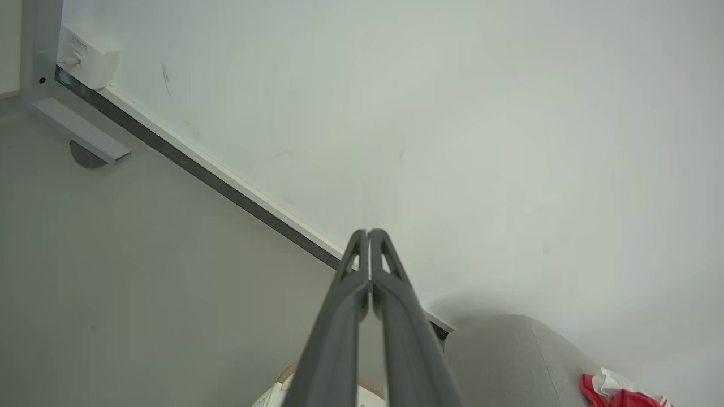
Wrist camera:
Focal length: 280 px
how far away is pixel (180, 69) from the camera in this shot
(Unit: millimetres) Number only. 532
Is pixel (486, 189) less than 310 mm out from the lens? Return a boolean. false
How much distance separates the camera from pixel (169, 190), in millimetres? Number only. 597
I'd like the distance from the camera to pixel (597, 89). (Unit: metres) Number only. 0.464
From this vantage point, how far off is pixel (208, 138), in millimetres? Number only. 609
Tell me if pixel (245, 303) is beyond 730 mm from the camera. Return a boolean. false
